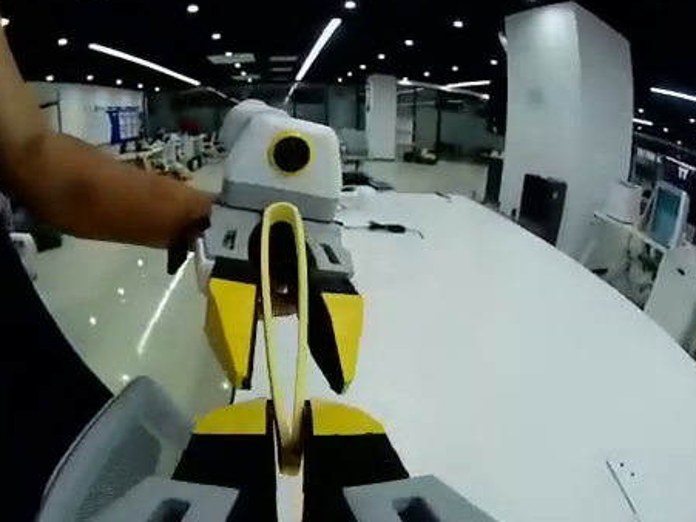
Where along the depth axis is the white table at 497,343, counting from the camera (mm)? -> 626
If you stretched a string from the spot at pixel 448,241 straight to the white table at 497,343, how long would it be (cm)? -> 58.5
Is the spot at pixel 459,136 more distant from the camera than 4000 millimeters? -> yes
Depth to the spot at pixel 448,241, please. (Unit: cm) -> 115.7
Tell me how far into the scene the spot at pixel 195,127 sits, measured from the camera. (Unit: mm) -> 5179
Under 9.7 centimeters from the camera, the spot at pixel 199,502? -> yes
